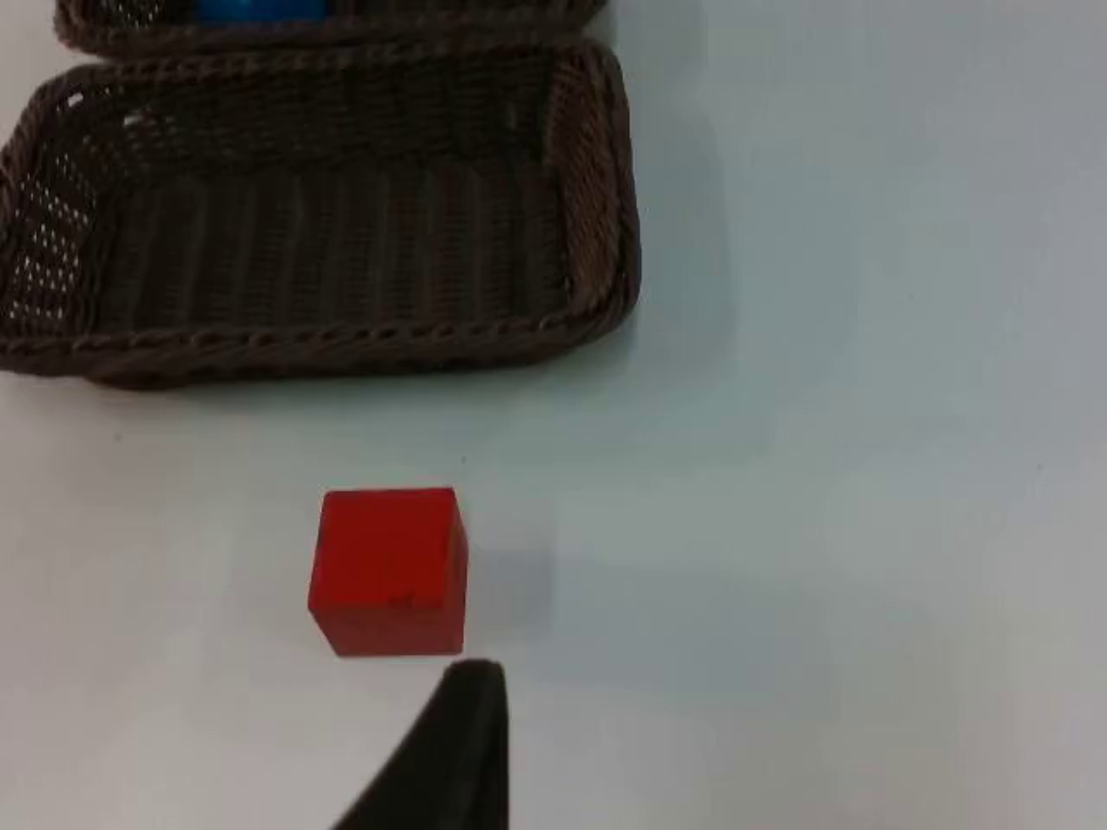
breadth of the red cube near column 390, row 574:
6 cm
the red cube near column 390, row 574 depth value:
37 cm
